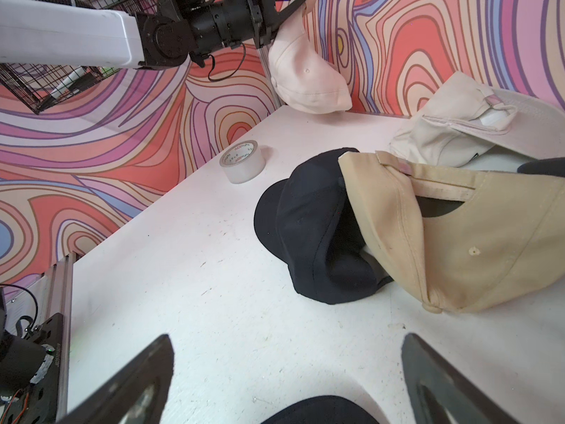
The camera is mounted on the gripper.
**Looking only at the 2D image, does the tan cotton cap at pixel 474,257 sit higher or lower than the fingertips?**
higher

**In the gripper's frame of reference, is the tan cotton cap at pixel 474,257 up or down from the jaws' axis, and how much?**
down: 4.9 centimetres

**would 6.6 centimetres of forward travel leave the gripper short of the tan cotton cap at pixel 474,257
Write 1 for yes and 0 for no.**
1

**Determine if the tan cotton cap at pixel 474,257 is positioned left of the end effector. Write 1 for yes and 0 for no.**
0

